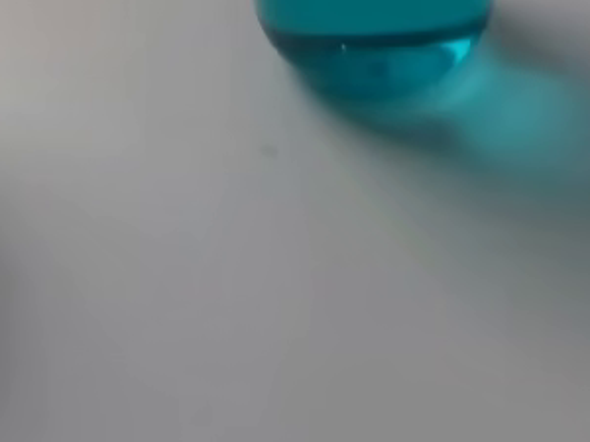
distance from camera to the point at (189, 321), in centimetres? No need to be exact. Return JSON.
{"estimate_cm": 28}

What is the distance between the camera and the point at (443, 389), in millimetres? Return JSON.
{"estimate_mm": 266}

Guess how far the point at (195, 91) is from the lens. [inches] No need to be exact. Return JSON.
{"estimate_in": 13}

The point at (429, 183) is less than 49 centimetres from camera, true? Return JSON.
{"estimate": true}

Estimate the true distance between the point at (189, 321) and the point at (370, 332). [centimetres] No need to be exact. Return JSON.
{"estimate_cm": 4}

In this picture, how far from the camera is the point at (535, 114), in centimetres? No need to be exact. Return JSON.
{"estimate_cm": 31}

